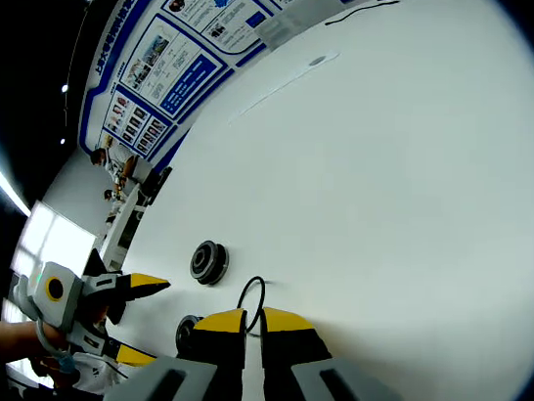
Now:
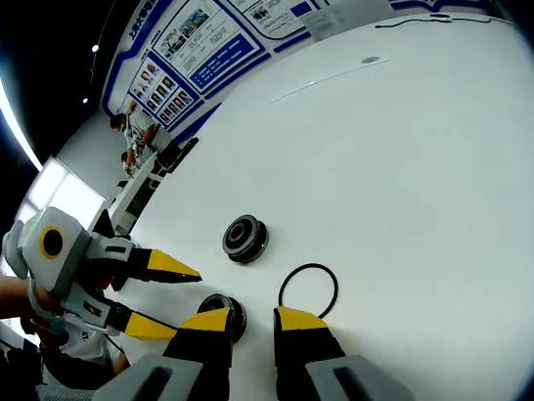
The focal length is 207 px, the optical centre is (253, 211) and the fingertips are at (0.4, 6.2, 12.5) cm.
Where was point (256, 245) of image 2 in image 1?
[217, 267]
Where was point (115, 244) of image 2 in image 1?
[103, 278]
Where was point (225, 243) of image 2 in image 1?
[192, 268]
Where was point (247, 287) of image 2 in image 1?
[214, 305]
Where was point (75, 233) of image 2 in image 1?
[71, 279]
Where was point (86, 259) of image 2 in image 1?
[83, 296]
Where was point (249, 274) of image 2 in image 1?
[215, 293]
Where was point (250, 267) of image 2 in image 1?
[216, 287]
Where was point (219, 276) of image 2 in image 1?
[190, 299]
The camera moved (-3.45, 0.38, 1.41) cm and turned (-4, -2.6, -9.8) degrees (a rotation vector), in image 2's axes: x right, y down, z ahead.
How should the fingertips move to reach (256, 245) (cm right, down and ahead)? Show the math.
Same point in image 1: (217, 267)
Lens distortion: small
Without the rotation = (217, 267) rotated by (4, 2.6, 9.8) degrees = (219, 246)
Disparity in x = 219 - 256 = -37 px
Pixels from centre = 219 - 253 = -34 px
Depth = (focal length * move right - pixels from centre * move ahead) / disparity = (207 * (-3.45) - (-34) * 1.41) / (-37) = (-714.15 - (-47.94)) / (-37) = -666.21 / (-37) = 18.0 cm
Right of the camera = (x - centre x) * depth / focal length = (256 - 253) * 18.0 / 207 = 0.3 cm
Down from the camera = (y - centre y) * depth / focal length = (245 - 211) * 18.0 / 207 = 3.0 cm
From the fingertips = (right, down, depth) - fingertips = (0.3, 3.0, 18.0) - (0.4, 6.2, 12.5) = (-0.1, -3.2, 5.5) cm
Would the fingertips close on that exact spot? no
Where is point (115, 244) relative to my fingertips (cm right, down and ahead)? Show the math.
Same point in image 1: (103, 278)
Lens distortion: too large to triangulate
Depth by eye ~ 16.6 cm
Right of the camera ~ -13.2 cm
Down from the camera ~ 3.1 cm
From the fingertips = (right, down, depth) - fingertips = (-13.2, 3.1, 16.6) - (0.4, 6.2, 12.5) = (-13.6, -3.1, 4.1) cm
Would the fingertips close on that exact spot? no
